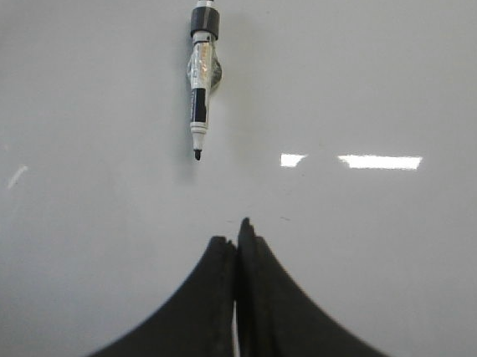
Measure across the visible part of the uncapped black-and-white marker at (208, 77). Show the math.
Physical span ≈ 3.0 cm
Opposite edges: (187, 77), (221, 77)
Apparent span = 221 − 187 = 34 px
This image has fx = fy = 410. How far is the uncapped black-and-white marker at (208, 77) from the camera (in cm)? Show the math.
Depth = focal length × physical span ÷ apparent span = 410 × 3.0 ÷ 34 = 36.2 cm
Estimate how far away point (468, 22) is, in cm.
35.0
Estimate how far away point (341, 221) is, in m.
0.347
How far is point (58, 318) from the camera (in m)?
0.354
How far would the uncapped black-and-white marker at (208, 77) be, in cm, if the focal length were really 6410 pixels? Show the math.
Depth = focal length × physical span ÷ apparent span = 6410 × 3.0 ÷ 34 = 565.6 cm
